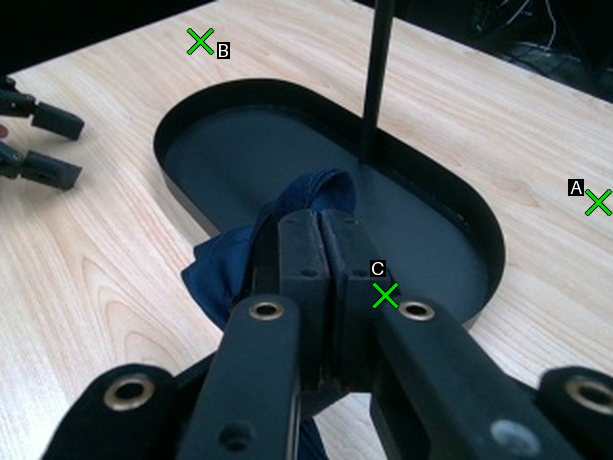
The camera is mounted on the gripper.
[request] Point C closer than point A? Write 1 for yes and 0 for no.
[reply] 1
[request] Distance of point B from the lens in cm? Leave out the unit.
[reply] 50.6
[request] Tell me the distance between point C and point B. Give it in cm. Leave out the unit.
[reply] 51.2
